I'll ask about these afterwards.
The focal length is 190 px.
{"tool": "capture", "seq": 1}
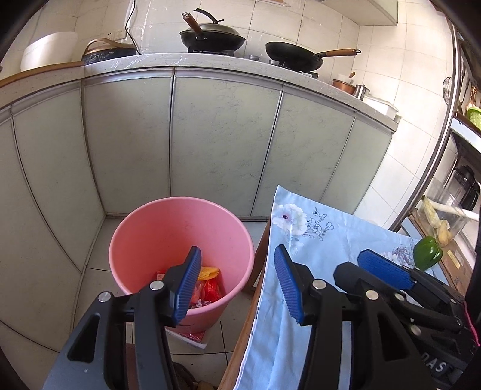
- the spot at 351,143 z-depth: 77.5 centimetres
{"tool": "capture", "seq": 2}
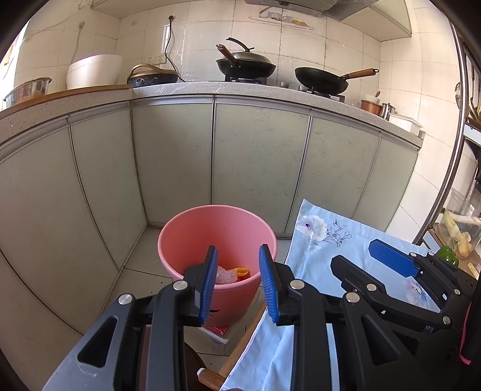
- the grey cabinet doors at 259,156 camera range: 76.7 centimetres
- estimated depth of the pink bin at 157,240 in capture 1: 34.5 centimetres
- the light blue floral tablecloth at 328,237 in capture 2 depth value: 37.6 centimetres
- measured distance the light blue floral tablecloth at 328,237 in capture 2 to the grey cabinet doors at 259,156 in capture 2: 49.2 centimetres
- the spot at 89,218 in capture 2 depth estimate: 47.7 centimetres
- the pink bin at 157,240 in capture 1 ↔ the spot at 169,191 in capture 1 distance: 47.8 centimetres
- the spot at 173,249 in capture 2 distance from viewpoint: 35.6 centimetres
